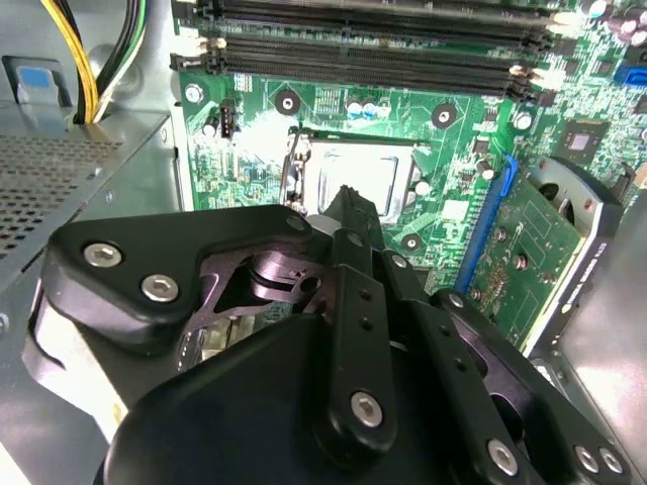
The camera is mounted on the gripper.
Which is more close to camera, the surface at (641, 282) or the green motherboard seen at (334, 107)?
Answer: the green motherboard seen at (334, 107)
Which is more close to camera, the cpu seen at (360, 174) or the surface at (70, 190)?
Answer: the surface at (70, 190)
Which is more close to camera, the surface at (153, 15) or the surface at (592, 227)?
Answer: the surface at (592, 227)
